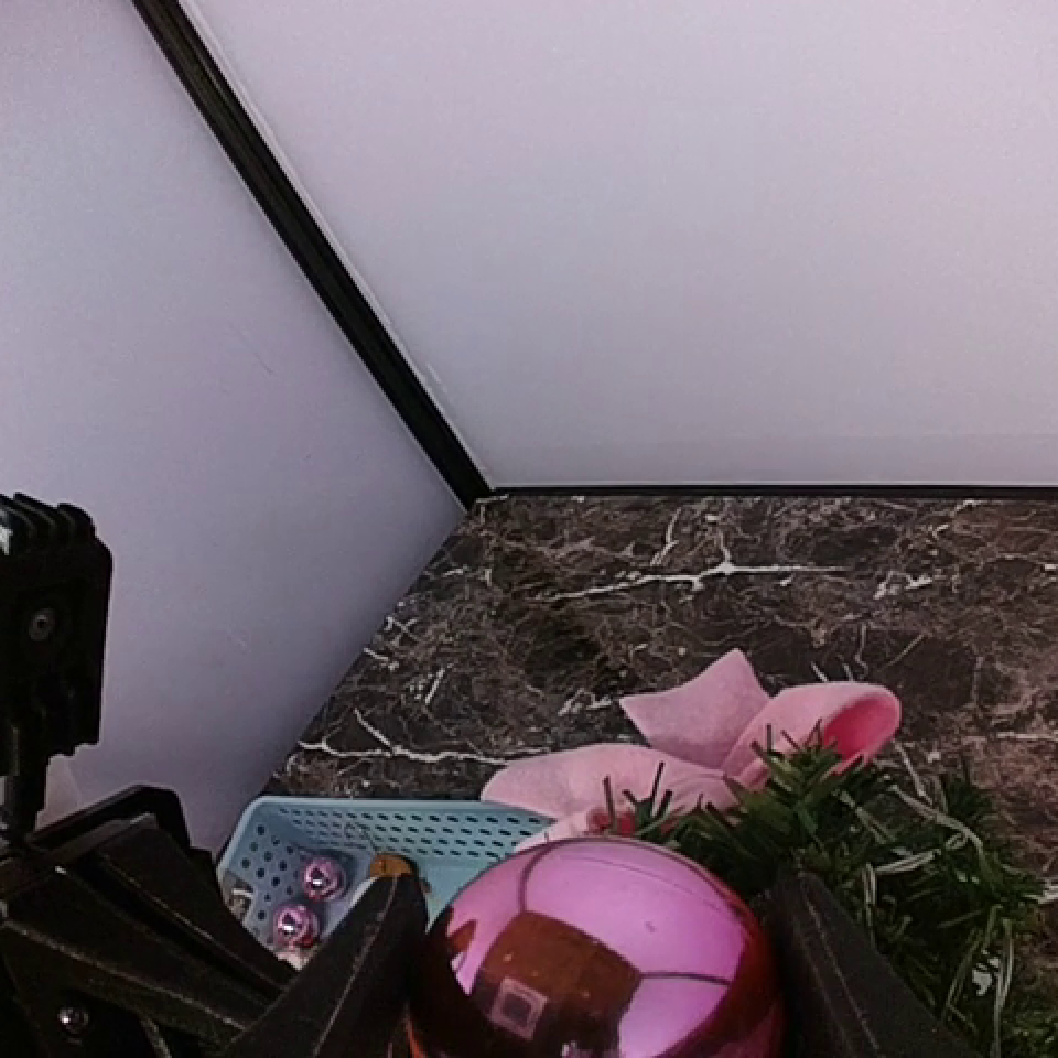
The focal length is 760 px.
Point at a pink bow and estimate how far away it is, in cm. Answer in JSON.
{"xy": [704, 728], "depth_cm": 20.3}
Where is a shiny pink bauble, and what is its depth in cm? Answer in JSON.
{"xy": [591, 946], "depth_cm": 6.9}
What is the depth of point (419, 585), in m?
0.791
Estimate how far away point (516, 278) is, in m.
0.654
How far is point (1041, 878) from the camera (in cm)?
31.8
